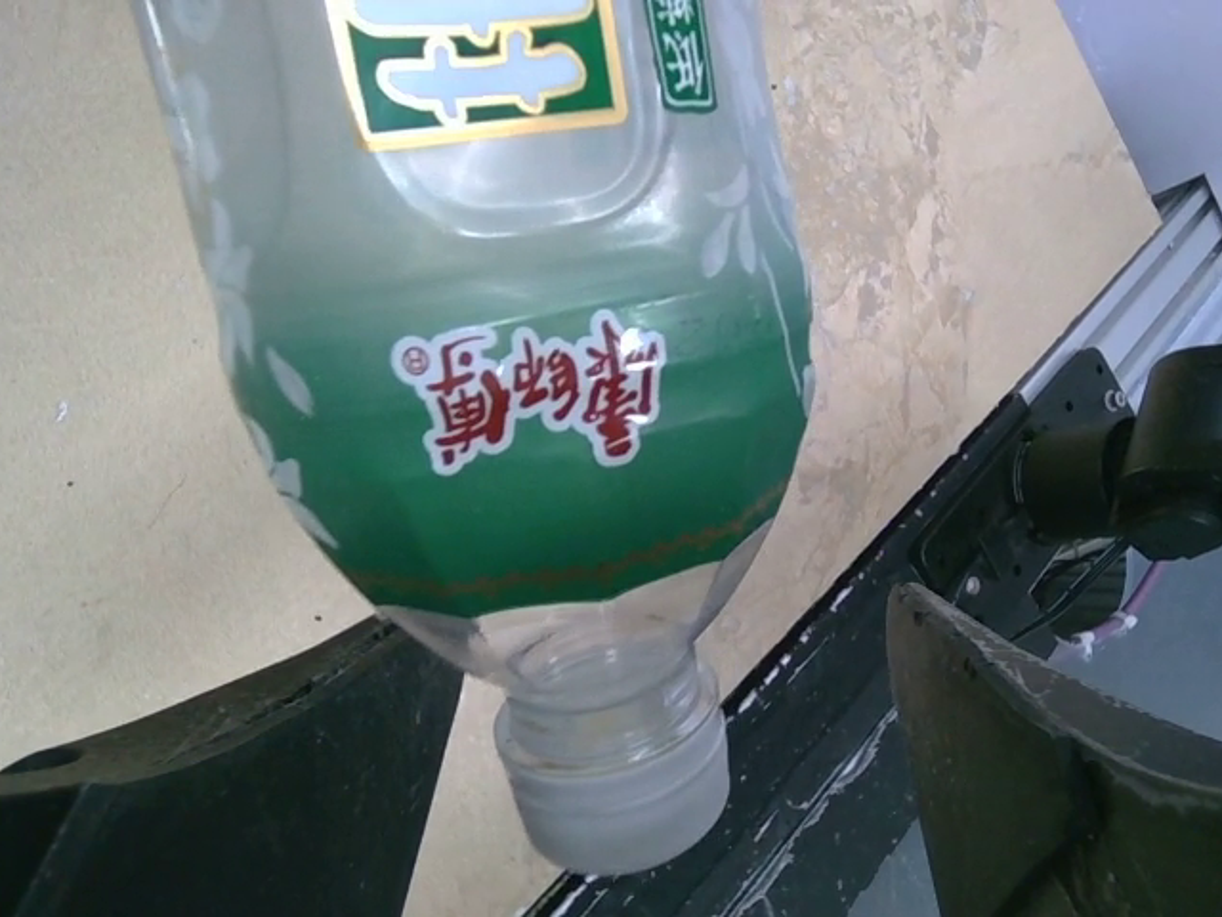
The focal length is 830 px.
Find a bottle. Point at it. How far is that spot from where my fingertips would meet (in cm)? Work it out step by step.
Where the fingertips would meet: at (675, 600), depth ≈ 14.8 cm
Bottle: at (482, 170), depth ≈ 6.6 cm
Ahead = object depth − fingertip depth = 6.6 − 14.8 = -8.2 cm
Right of the fingertips ≈ -1.2 cm
Down from the fingertips ≈ -4.8 cm
Distance = √(ahead² + right² + down²) = √((-8.2)² + (-1.2)² + (-4.8)²) = 9.6 cm
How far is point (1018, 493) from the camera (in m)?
0.448
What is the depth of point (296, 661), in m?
0.103
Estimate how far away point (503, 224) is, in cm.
6.7
